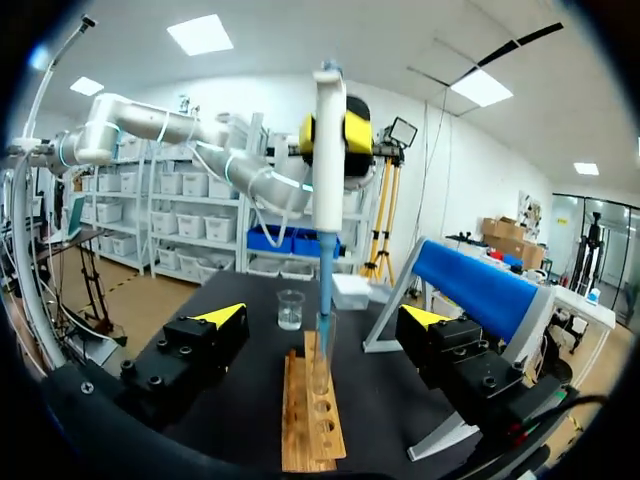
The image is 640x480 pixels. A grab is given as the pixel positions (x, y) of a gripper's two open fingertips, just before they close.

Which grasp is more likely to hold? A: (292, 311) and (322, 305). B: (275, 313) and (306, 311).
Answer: B

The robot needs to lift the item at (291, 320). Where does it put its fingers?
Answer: [[271, 310], [307, 314]]

